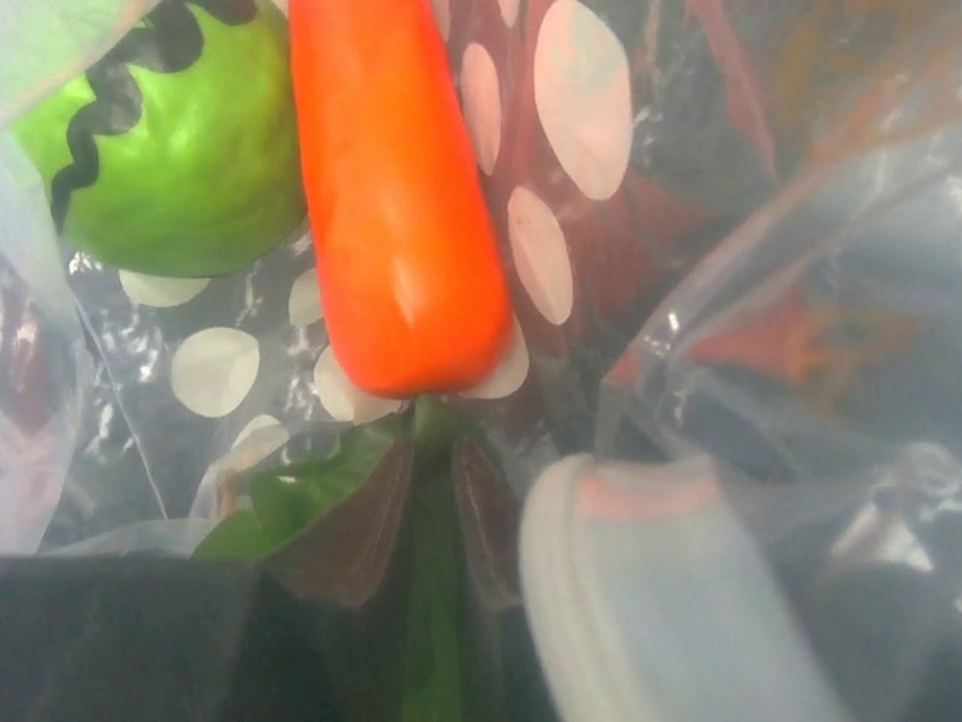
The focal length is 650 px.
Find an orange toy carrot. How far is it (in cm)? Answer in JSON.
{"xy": [396, 196], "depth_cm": 15.0}
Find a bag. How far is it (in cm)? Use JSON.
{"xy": [642, 226], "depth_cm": 19.1}
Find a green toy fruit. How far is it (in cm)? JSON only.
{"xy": [179, 143], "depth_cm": 14.9}
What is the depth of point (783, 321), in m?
0.175
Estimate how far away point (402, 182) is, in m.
0.150
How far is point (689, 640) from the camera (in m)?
0.031
